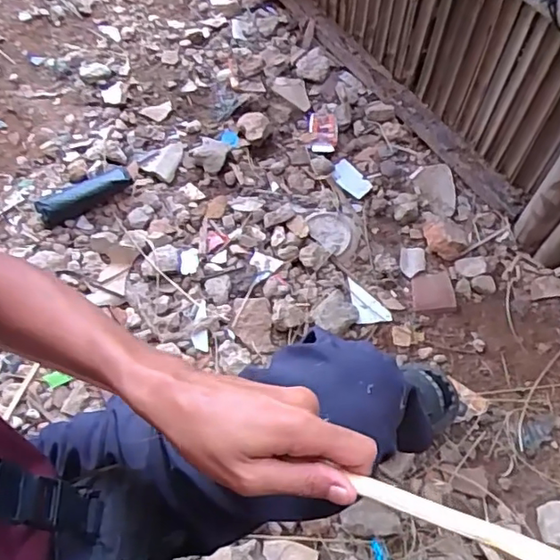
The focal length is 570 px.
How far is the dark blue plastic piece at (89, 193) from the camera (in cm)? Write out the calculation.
Endpoints: (39, 215), (131, 177)
Actual span ≈ 21.7 cm
Span in pixels = √((131 - 39)² + (215 - 177)²) = 100 px
Distance from the camera = focal length · actual span / span in pixels = 570 · 21.7 / 100 = 123.7 cm
